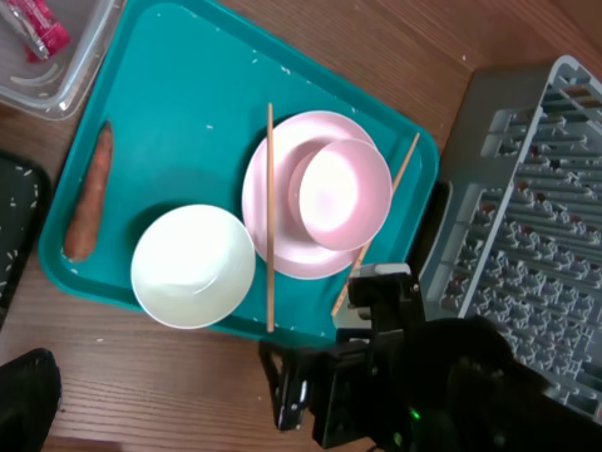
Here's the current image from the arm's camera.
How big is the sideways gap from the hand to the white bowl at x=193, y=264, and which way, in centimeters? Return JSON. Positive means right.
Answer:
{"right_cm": -6.1}
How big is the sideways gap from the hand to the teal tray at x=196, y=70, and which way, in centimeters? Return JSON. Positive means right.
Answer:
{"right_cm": -5.7}
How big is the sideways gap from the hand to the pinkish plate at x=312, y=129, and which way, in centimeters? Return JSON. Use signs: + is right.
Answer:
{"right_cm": 6.2}
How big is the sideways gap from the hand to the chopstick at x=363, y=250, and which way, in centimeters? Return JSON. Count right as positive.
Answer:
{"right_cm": 12.7}
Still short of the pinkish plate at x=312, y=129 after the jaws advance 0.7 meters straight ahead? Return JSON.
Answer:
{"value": false}
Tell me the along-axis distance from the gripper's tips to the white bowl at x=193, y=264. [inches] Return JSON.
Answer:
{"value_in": 11.0}
